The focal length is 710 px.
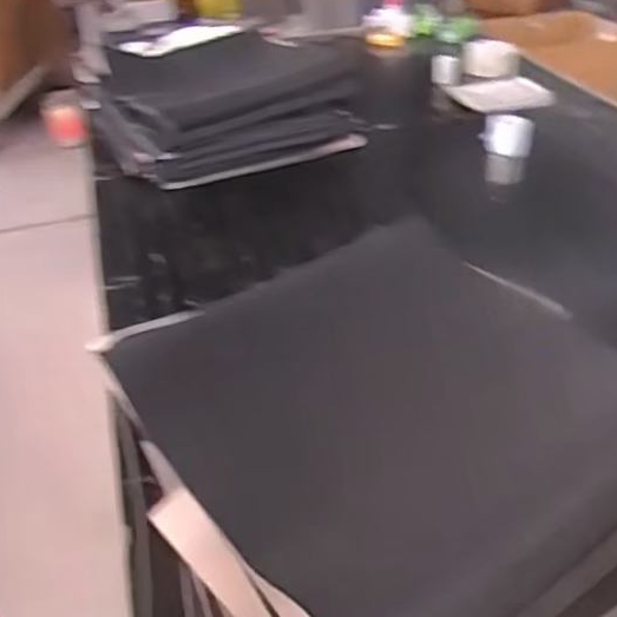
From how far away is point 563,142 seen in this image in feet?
4.706

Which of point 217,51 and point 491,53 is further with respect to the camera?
point 491,53

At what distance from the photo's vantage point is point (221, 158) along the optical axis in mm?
1388

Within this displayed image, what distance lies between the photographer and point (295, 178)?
4.639 ft

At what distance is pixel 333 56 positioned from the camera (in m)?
1.511

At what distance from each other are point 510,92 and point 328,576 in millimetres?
1523

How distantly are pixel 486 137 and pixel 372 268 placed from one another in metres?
0.758

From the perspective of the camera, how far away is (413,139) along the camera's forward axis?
4.864 feet

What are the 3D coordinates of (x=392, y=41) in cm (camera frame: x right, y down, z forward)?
(25.6, -82.0, 213.6)

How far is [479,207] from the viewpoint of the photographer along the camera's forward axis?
142.0 centimetres

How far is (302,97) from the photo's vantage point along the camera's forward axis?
4.547 ft

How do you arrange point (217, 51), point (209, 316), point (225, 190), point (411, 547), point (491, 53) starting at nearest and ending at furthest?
1. point (411, 547)
2. point (209, 316)
3. point (225, 190)
4. point (217, 51)
5. point (491, 53)

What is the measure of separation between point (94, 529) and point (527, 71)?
1619mm

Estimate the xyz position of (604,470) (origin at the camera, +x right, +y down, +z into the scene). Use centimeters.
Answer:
(24.1, 13.0, 58.2)

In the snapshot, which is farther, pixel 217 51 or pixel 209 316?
pixel 217 51

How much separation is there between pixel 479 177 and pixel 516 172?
76 mm

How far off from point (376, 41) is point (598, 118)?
868mm

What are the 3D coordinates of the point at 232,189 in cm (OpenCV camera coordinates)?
(-14.5, -23.1, 136.5)

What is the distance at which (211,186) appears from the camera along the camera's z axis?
4.420 feet

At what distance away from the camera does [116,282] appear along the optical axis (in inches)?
43.40

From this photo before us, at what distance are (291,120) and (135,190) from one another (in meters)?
0.336

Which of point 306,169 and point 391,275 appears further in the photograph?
point 306,169

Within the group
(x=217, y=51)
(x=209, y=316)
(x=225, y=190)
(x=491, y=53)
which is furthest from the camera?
(x=491, y=53)
